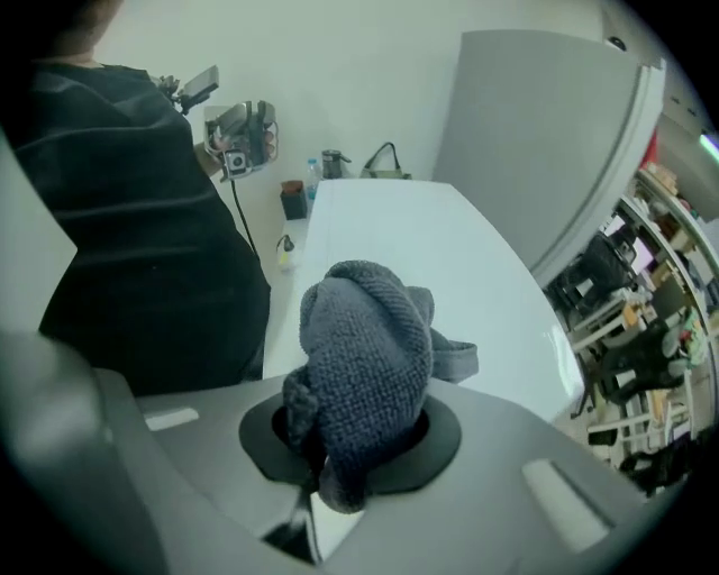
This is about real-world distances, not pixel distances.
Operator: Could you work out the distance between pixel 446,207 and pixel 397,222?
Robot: 11.5 cm
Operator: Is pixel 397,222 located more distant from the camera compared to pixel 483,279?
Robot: yes
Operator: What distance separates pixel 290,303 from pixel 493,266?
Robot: 44.9 cm
